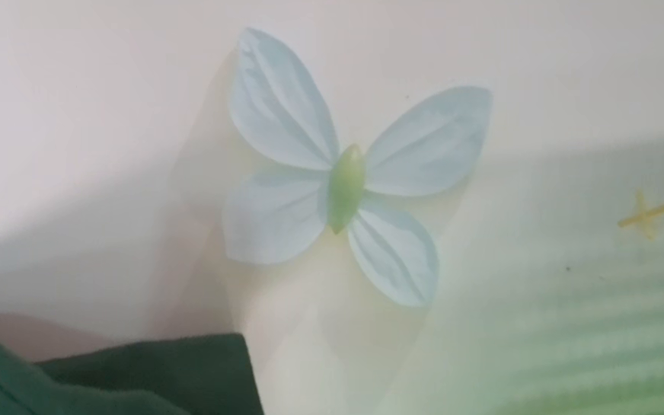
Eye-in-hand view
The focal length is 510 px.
In this photo, of the spot at 565,3 and the spot at 294,49, the more distant one is the spot at 565,3.
From where the picture was taken, the spot at 525,119 is about 236 mm away.
The distance from the camera to the spot at 449,193 is 222 mm.
From where the picture was taken, the spot at 463,352 is about 217 mm away.
From where the picture was taken, the spot at 573,291 is about 235 mm away.
The camera sees the spot at 635,89 at a depth of 254 mm.
From the spot at 573,291 to the spot at 565,3 it is 115 mm.
